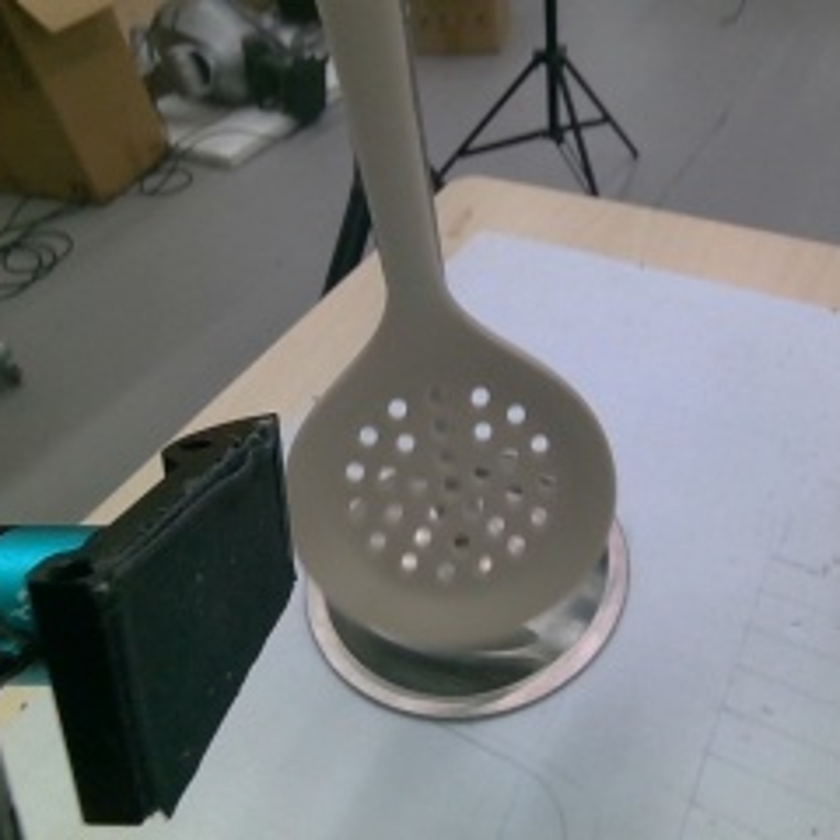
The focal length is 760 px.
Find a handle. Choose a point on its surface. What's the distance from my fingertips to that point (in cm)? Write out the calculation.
Where the fingertips would meet: at (594, 462), depth ≈ 11.2 cm
Handle: at (369, 50), depth ≈ 18.0 cm
Forward = object depth - fingertip depth = 18.0 - 11.2 = 6.8 cm
Right of the fingertips ≈ -4.7 cm
Down from the fingertips ≈ -9.4 cm
Distance = sqrt(forward^2 + right^2 + down^2) = sqrt(6.8^2 + (-4.7)^2 + (-9.4)^2) = 12.5 cm
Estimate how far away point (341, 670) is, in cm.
31.6
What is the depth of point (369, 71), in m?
0.18
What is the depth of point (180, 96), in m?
2.19
